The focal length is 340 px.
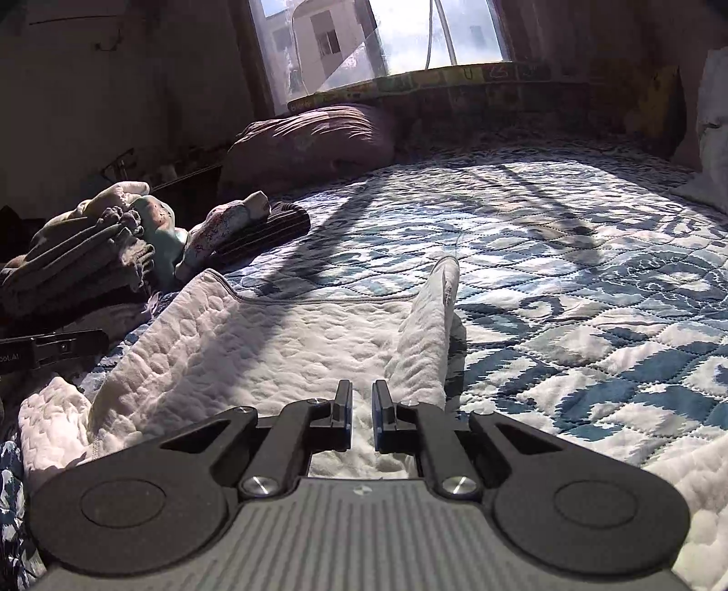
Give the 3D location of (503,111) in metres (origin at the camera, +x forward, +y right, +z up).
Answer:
(1.321, 0.686, 0.943)

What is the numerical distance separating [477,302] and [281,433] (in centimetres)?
24.4

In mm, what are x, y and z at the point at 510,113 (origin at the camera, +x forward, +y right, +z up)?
(1314, 723, 930)

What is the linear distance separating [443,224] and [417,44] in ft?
4.657

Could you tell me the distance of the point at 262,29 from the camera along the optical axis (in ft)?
4.703

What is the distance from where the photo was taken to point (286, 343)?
27.4 cm

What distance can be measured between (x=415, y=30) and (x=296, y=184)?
102.4cm

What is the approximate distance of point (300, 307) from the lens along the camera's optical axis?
0.321 m

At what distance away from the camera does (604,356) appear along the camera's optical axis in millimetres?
190

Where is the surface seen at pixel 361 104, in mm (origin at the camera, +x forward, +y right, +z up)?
(1414, 13, 970)

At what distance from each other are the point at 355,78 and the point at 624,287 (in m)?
1.707

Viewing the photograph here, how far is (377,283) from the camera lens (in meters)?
0.358

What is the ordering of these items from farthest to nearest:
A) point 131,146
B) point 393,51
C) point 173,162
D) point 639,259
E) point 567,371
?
point 173,162 > point 131,146 > point 393,51 > point 639,259 > point 567,371

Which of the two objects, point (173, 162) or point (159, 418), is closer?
point (159, 418)

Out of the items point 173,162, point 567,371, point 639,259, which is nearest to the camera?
point 567,371

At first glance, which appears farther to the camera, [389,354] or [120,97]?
[120,97]

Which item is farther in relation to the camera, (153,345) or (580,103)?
(580,103)

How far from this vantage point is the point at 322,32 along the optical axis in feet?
4.491

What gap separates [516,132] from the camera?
1331 millimetres

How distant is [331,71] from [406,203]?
53.58 inches

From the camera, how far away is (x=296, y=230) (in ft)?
1.919

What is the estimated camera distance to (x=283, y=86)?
159.3cm

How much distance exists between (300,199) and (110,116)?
1626 mm
